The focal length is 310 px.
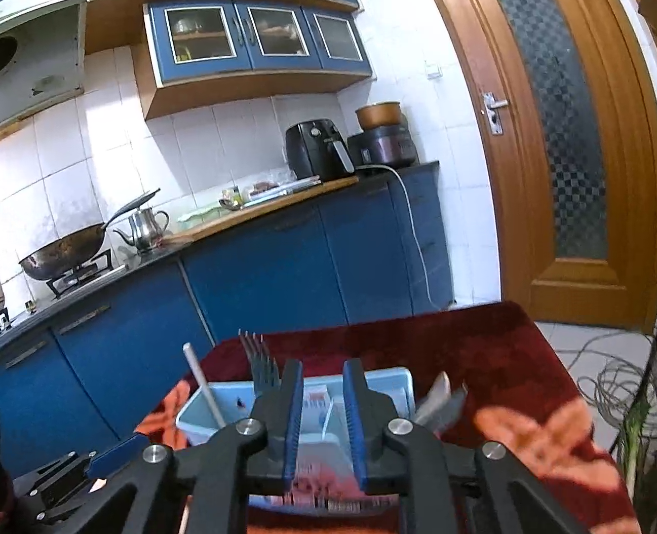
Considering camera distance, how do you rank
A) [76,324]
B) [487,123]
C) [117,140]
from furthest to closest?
[487,123], [117,140], [76,324]

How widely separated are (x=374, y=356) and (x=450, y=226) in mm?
1267

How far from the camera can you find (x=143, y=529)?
0.122 feet

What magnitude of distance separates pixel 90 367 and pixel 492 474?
0.817m

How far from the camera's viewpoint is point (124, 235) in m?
0.973

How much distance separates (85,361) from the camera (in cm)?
55.2

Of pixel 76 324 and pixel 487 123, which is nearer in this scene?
pixel 76 324

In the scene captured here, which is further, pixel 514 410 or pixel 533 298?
pixel 533 298

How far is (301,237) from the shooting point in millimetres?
952

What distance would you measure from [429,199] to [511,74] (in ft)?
2.380

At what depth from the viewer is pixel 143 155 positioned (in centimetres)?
103.9

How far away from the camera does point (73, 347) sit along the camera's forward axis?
20.95 inches

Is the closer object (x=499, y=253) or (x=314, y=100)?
(x=499, y=253)

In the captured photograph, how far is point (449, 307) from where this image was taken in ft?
5.302

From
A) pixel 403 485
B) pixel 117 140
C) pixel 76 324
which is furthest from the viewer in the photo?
pixel 117 140

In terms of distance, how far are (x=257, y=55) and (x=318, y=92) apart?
62.3 cm

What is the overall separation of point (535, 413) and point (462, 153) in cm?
133.2

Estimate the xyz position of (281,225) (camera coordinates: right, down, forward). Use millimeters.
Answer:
(-137, -123, 901)

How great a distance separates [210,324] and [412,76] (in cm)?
141.5

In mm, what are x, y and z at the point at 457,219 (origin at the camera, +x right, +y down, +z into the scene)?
(646, -247, 1461)

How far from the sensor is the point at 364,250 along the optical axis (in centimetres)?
113.8

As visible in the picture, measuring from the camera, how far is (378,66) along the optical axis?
1.386 m

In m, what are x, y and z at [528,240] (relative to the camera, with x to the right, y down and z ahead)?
(0.864, -0.127, 1.146)
